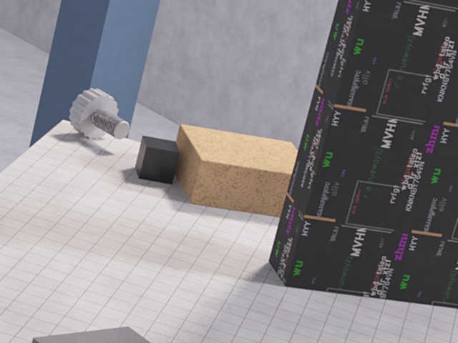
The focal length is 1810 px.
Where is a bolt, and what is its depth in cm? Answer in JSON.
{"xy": [97, 116], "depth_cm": 180.4}
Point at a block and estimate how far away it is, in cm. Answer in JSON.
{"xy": [157, 159], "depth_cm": 173.5}
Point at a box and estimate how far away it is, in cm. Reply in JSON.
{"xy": [234, 170], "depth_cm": 170.3}
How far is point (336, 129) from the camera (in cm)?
151.7
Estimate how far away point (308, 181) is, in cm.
154.2
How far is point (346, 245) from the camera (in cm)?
156.0
